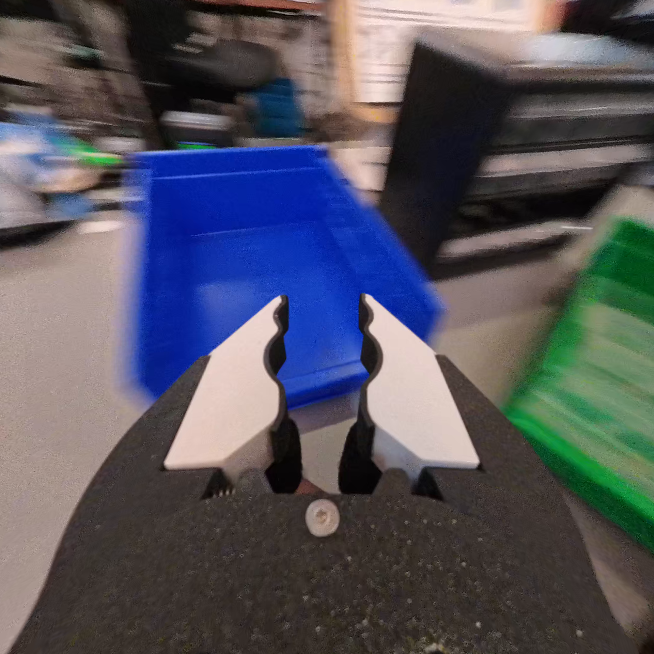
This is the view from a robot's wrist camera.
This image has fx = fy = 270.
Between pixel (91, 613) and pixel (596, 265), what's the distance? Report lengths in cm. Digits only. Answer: 45.2
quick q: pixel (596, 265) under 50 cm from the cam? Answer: Yep.
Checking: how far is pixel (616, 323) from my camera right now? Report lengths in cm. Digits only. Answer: 35.2
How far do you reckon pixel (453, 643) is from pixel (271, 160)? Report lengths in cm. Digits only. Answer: 40.2
